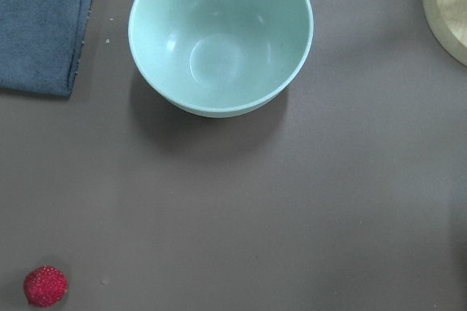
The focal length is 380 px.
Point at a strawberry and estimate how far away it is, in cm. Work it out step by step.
Location: (46, 284)
Endpoints: (36, 269), (53, 304)
Size in the image = √((53 - 36)² + (304 - 269)²) = 39 px
True size ≈ 3.0 cm
Distance from the camera = focal length · true size / size in the image = 380 · 3.0 / 39 = 29.2 cm
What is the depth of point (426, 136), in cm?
30.9
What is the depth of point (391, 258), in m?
0.296
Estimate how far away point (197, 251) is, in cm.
30.5
